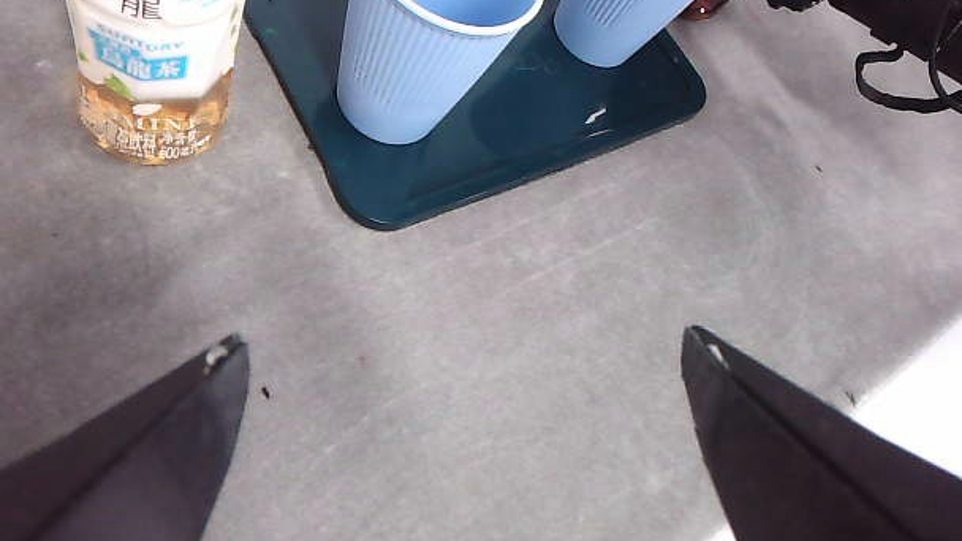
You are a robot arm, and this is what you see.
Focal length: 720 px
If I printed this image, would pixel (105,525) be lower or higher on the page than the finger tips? In the image, pixel (105,525) appears lower than the finger tips.
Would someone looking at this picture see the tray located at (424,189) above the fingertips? Yes.
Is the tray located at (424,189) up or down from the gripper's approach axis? Shift down.
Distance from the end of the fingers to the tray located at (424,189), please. That's about 0.252 m.
